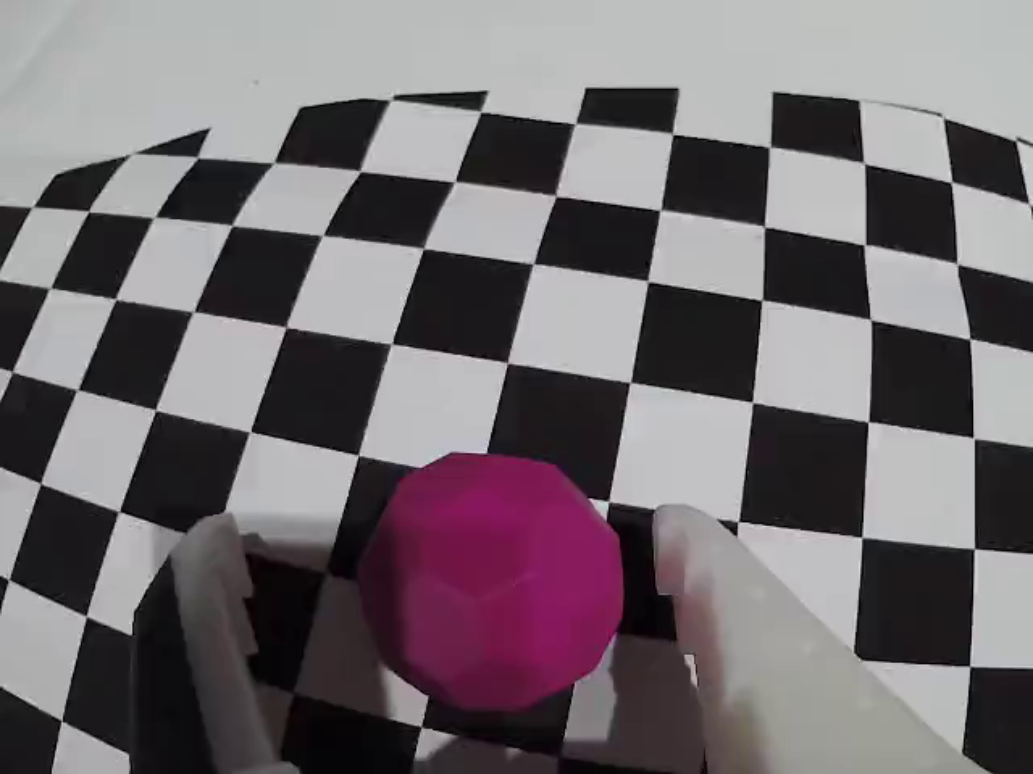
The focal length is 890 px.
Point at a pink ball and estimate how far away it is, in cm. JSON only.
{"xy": [493, 584], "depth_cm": 9.6}
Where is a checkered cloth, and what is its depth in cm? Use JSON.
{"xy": [748, 307], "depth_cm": 15.0}
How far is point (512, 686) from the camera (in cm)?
9.8
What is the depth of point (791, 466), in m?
0.135
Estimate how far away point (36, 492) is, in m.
0.132
